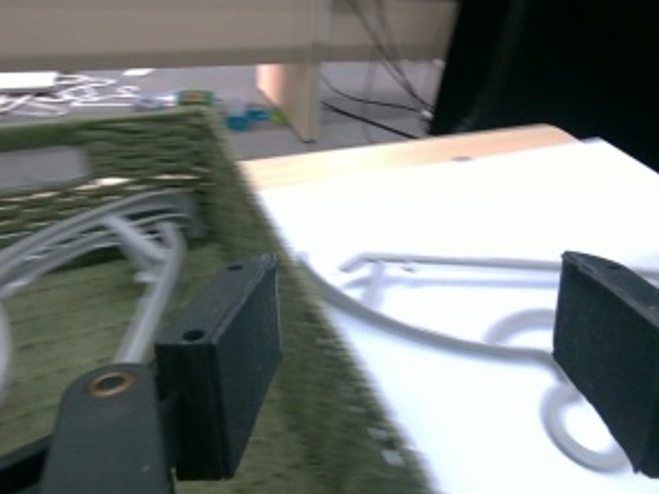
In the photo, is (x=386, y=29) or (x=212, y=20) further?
(x=386, y=29)

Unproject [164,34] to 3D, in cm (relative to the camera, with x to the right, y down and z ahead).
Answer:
(-51.4, -67.1, 157.1)

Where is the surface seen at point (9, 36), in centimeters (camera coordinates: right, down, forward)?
(-88.3, -58.7, 143.5)

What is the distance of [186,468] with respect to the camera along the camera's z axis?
7.3 centimetres

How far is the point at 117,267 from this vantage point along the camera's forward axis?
40.2 centimetres

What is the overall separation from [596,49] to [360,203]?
105.9 cm

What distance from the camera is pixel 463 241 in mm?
477

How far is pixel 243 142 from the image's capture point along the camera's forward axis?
1.945 meters

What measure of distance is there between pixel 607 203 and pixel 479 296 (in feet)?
0.884

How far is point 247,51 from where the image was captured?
66.90 inches

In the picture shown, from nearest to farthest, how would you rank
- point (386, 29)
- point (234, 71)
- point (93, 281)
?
1. point (93, 281)
2. point (386, 29)
3. point (234, 71)

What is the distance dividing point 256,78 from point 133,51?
2.920 ft

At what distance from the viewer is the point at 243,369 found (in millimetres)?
80

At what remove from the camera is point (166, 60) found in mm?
1624

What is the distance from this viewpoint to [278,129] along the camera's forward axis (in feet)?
6.755

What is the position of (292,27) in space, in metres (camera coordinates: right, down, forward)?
(-0.125, -0.764, 1.692)

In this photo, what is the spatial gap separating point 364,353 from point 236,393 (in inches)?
11.46

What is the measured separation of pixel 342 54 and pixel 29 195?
161.6 cm

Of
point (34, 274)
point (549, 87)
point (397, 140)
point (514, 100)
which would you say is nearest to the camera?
point (34, 274)

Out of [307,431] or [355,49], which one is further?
[355,49]

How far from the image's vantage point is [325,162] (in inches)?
23.85

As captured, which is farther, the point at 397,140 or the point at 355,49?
the point at 397,140

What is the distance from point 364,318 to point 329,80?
81.32 inches
